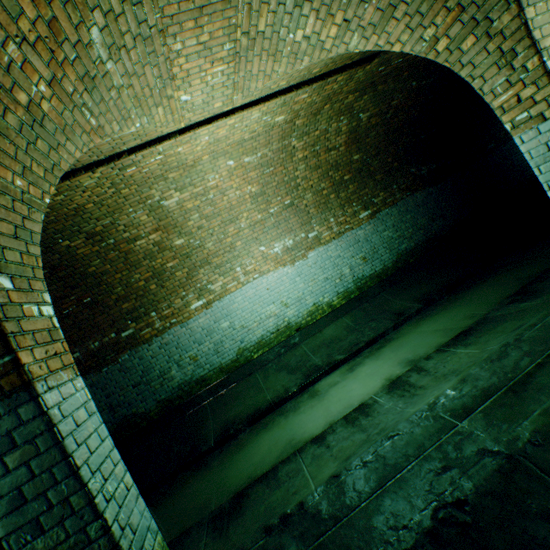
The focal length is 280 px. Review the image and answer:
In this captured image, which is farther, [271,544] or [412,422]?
[412,422]

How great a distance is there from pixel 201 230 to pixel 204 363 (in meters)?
3.09

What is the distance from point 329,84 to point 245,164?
2.14 meters

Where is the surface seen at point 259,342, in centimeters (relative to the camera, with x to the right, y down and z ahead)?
(-37, 164, 670)

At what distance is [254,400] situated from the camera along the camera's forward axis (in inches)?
222

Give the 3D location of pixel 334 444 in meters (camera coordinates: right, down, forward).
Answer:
(0.70, 1.99, 3.23)

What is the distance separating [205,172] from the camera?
18.0 ft

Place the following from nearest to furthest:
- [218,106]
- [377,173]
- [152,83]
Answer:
1. [152,83]
2. [218,106]
3. [377,173]

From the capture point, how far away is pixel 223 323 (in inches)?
259

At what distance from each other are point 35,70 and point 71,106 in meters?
0.43

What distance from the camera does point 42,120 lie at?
6.87 ft

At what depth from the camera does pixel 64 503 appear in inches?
58.1

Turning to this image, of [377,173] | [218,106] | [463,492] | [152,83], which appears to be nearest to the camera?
[463,492]

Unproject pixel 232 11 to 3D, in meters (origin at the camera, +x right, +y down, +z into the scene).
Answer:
(-0.44, -2.74, 2.86)

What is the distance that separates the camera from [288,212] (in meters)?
6.96

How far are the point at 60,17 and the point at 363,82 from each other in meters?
5.21

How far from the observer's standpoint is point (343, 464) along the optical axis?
2.58 meters

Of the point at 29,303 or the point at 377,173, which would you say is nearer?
the point at 29,303

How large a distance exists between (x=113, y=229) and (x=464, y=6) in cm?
587

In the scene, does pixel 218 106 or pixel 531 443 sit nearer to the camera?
pixel 531 443

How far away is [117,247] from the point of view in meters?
5.62

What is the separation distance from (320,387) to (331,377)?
29 centimetres

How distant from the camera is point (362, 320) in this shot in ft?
21.7
